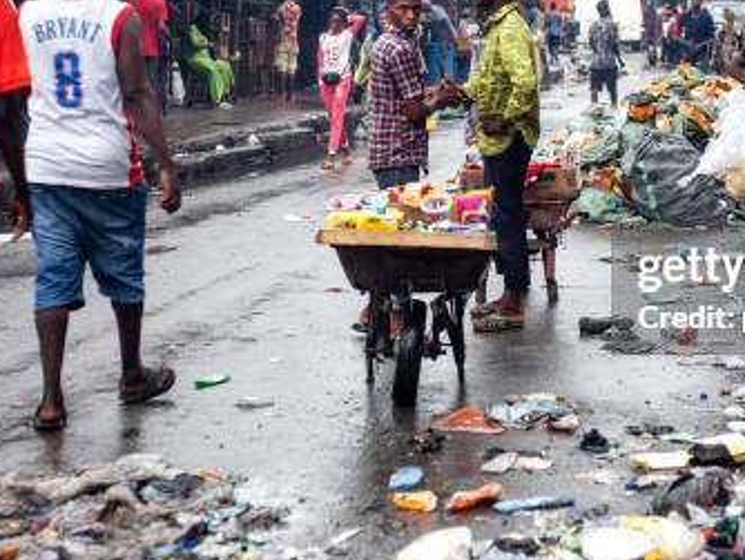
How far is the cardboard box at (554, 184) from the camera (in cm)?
1008.6
